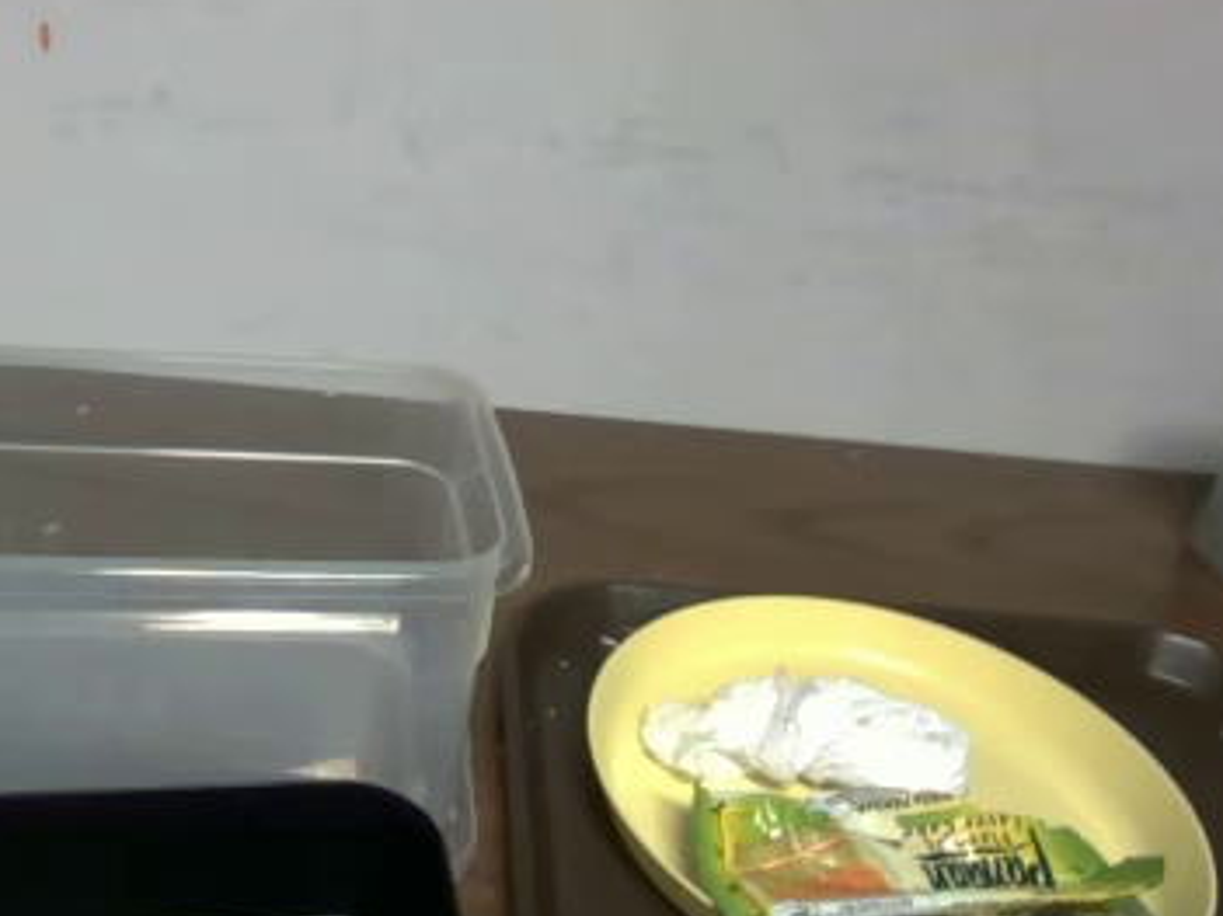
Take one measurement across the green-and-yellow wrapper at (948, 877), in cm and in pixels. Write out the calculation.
Physical size ≈ 13.2 cm
Endpoints: (698, 861), (1150, 891)
Apparent size = √((1150 - 698)² + (891 - 861)²) = 453 px
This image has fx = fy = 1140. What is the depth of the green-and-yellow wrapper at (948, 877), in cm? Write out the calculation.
Depth = focal length × physical size / apparent size = 1140 × 13.2 / 453 = 33.2 cm
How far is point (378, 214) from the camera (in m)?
0.56
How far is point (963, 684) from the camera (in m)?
0.40
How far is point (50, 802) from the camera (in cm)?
27.6
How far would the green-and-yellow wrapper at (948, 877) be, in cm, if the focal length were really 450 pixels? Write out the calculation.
Depth = focal length × physical size / apparent size = 450 × 13.2 / 453 = 13.1 cm
